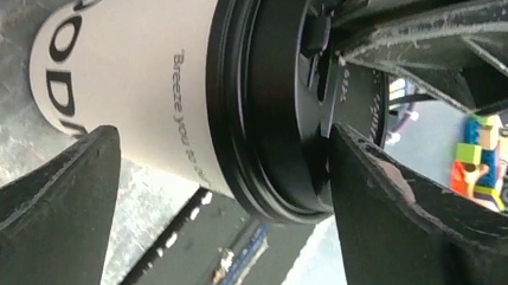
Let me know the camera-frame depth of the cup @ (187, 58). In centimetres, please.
14.0
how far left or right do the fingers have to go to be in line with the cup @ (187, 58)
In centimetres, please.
left by 0.9
